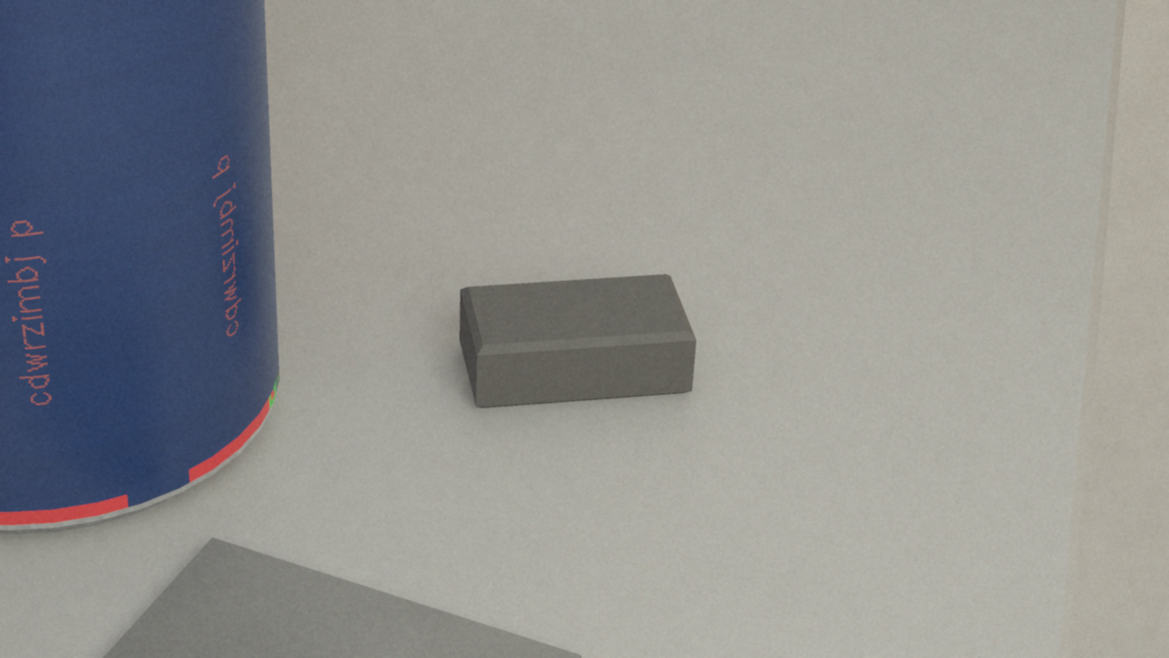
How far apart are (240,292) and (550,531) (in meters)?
0.058

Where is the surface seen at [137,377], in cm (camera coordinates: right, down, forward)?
(-6.4, 0.7, 31.9)

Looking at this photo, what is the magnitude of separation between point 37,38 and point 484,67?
18.6cm

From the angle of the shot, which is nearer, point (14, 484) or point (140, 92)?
point (140, 92)

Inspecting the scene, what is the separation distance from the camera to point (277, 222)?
408 mm

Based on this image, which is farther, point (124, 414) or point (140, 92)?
point (124, 414)

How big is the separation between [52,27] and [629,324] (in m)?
0.115

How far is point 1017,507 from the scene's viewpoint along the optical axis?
1.139ft

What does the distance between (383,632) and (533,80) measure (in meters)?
0.173

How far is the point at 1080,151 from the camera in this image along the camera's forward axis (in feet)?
1.455

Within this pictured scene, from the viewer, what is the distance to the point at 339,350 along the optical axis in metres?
0.375

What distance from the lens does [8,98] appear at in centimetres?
28.7

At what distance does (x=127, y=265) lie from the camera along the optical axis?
30.8 cm

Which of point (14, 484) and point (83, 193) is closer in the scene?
point (83, 193)

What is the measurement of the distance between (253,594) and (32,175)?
2.68 inches

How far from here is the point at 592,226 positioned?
1.350 feet

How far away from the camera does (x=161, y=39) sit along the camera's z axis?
0.967 ft

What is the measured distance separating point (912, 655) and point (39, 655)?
122mm

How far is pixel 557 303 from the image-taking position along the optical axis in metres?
0.367

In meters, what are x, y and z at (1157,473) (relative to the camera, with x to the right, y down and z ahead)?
(0.357, 0.090, 1.394)

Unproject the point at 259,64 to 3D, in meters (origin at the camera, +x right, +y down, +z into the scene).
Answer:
(-0.047, -0.038, 0.320)
